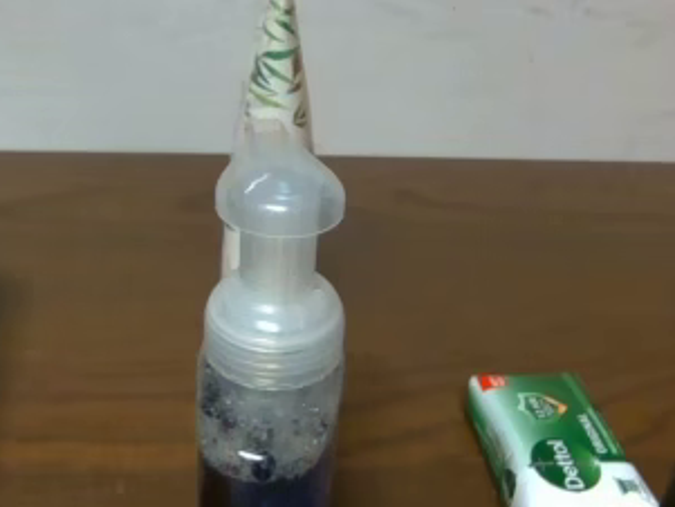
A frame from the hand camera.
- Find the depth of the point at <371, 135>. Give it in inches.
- Looks like 24.6 in.
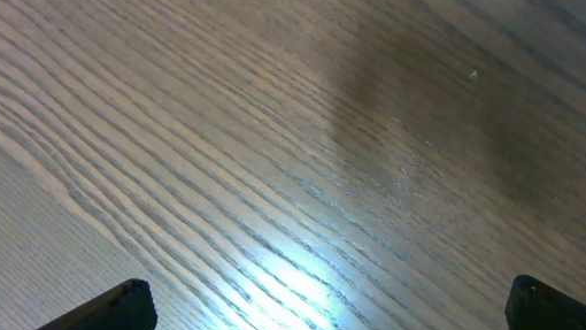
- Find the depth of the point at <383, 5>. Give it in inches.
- Looks like 7.1 in.
